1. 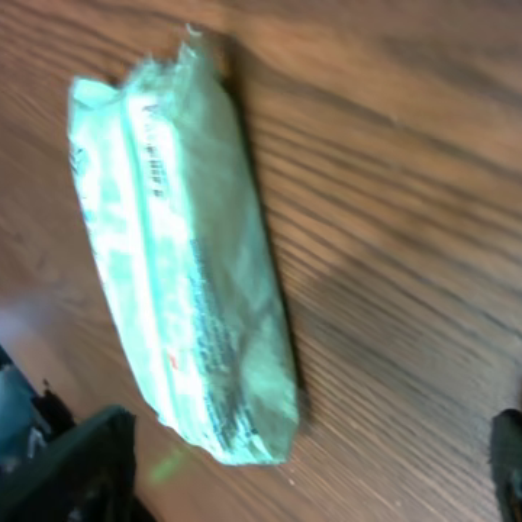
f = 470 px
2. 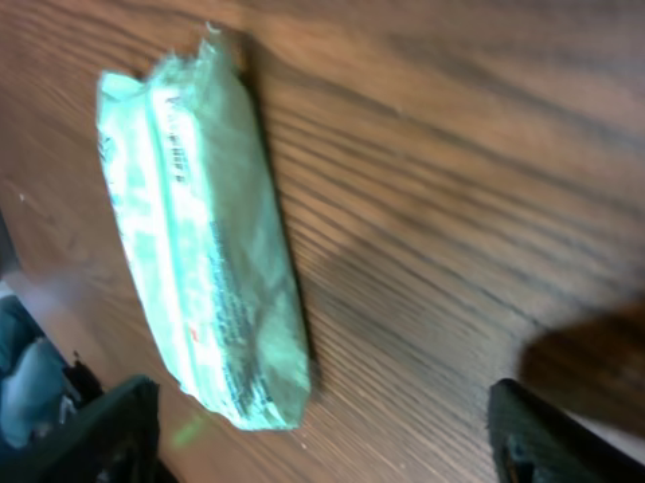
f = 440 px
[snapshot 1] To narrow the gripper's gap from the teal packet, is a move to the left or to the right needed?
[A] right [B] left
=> B
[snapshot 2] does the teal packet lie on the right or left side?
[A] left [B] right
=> A
